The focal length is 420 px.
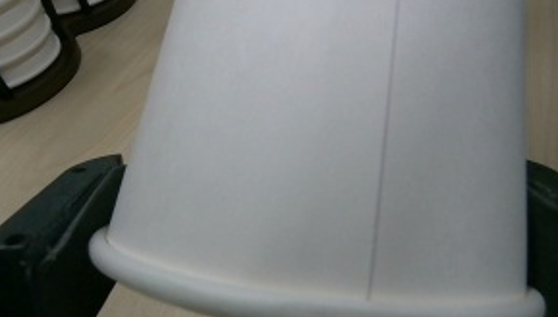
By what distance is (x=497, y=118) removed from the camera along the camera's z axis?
0.069 meters

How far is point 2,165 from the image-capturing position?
0.743 feet

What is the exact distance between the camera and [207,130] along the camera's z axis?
0.068 m

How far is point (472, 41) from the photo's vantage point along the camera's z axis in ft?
0.224

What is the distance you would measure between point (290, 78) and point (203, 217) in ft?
0.083

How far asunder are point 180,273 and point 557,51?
273 mm

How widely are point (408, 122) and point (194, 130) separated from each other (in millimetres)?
34

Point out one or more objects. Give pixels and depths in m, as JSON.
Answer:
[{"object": "cup", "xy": [331, 105], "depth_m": 0.063}]

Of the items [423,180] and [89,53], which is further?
[89,53]

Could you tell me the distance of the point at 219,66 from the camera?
0.069 m

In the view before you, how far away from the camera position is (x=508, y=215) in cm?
6.9

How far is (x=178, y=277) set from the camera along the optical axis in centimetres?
6.3

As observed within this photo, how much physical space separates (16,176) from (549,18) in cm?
33.7

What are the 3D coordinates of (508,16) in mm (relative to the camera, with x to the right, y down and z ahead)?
(40, -25, 73)

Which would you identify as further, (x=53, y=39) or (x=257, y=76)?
(x=53, y=39)

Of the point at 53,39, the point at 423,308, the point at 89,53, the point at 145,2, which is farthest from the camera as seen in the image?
the point at 145,2

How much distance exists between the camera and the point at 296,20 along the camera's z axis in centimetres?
6.6

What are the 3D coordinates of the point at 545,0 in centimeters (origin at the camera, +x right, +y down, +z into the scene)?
(18.2, -10.8, 28.6)
